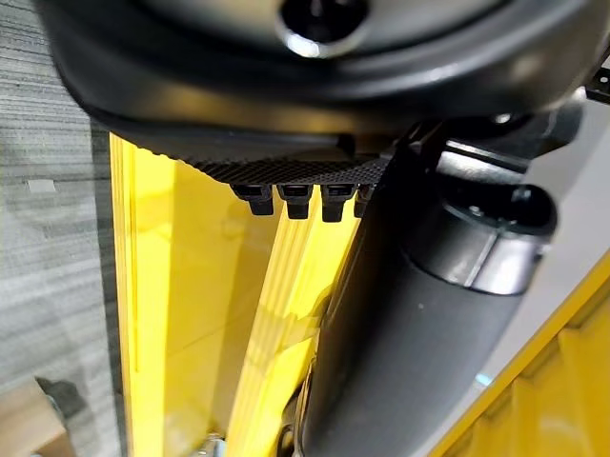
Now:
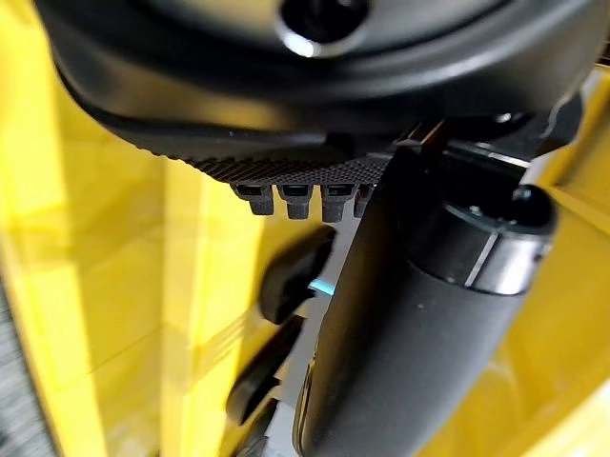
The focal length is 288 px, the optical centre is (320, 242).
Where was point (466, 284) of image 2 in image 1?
on the gripper
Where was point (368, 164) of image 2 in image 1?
on the gripper
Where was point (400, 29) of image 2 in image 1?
on the gripper
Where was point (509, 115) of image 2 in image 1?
on the gripper
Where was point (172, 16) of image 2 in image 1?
on the gripper
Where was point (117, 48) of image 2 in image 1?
on the gripper
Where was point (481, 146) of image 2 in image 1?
on the gripper
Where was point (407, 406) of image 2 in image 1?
on the gripper
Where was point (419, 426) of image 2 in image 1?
on the gripper
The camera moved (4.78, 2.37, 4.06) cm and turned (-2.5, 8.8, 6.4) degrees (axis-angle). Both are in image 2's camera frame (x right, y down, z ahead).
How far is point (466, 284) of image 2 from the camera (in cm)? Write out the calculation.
Same point in image 1: it moves with the camera, so can't triangulate
Estimated depth ~ 5.1 cm
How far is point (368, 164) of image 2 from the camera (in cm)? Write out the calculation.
Same point in image 1: it moves with the camera, so can't triangulate
Estimated depth ~ 9.0 cm
